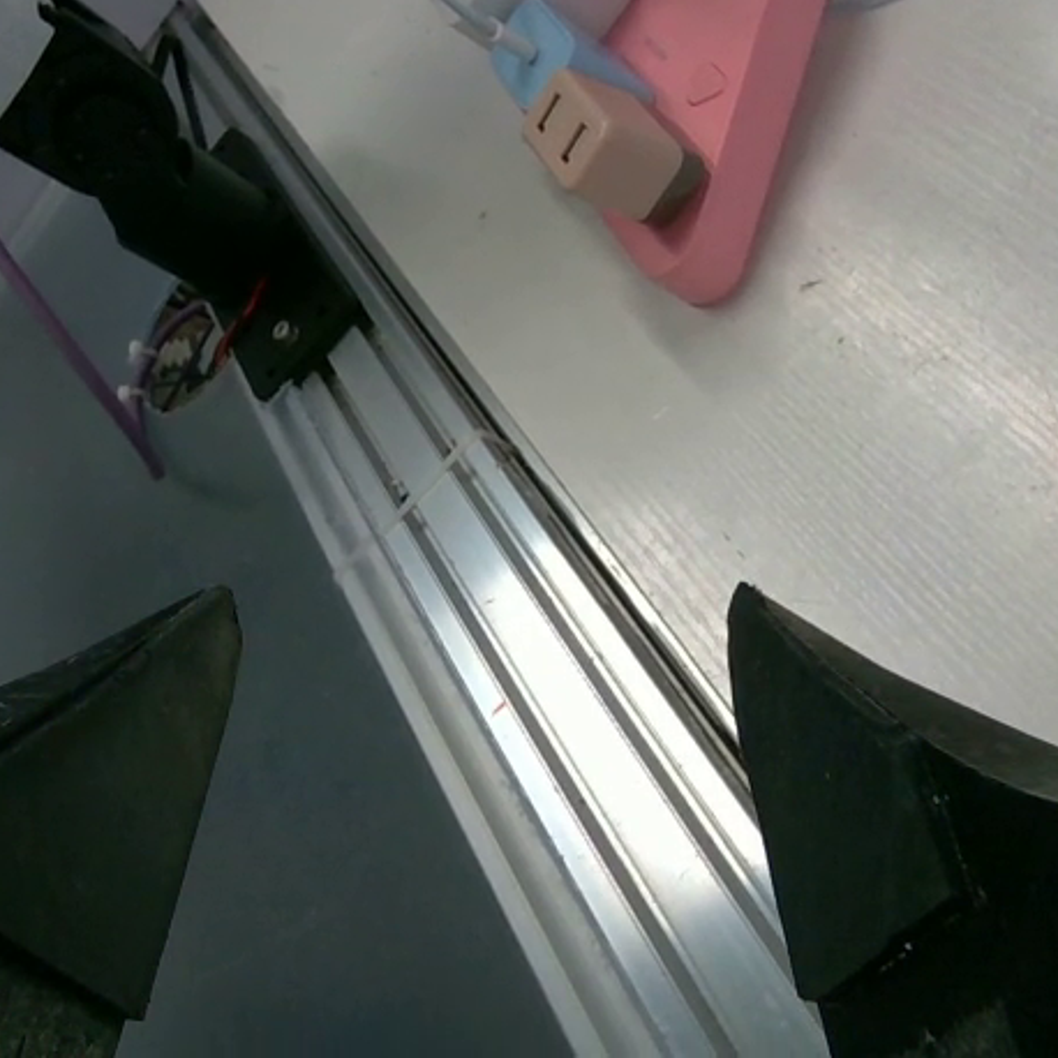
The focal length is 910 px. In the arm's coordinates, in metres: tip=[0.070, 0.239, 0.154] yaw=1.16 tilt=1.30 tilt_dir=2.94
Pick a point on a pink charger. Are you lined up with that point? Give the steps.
Pink charger: at (719, 28)
Where the gripper would land if lowered vertically: (806, 707)
Error right in the image ~ 0.011 m, after correcting for the viewing angle (in raw pixels, the point is left of the landing spot)
Error up in the image ~ 0.216 m
Image right, in the arm's axes = (cos(yaw), sin(yaw)) = (cos(1.16), sin(1.16)) = (0.399, 0.917)
Image up, in the arm's axes = (-sin(yaw), cos(yaw)) = (-0.917, 0.399)
Move = error right * image right + error up * image up = 0.011 * (0.399, 0.917) + 0.216 * (-0.917, 0.399) = (-0.194, 0.096) m
Goal = tip + move = (0.070, 0.239) + (-0.194, 0.096) = (-0.124, 0.335) m
Distance to move = sqrt((-0.194)**2 + 0.096**2) = 0.216 m
Lined up (within 0.02 m)? 0.216 >= 0.02, so no
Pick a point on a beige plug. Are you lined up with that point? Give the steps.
Beige plug: at (587, 128)
Where the gripper would land if lowered vertically: (806, 707)
Error right in the image ~ -0.019 m
Error up in the image ~ 0.161 m
Image right, in the arm's axes = (cos(yaw), sin(yaw)) = (cos(1.16), sin(1.16)) = (0.399, 0.917)
Image up, in the arm's axes = (-sin(yaw), cos(yaw)) = (-0.917, 0.399)
Move = error right * image right + error up * image up = -0.019 * (0.399, 0.917) + 0.161 * (-0.917, 0.399) = (-0.155, 0.047) m
Goal = tip + move = (0.070, 0.239) + (-0.155, 0.047) = (-0.085, 0.286) m
Distance to move = sqrt((-0.155)**2 + 0.047**2) = 0.162 m
Lined up (within 0.02 m)? 0.162 >= 0.02, so no
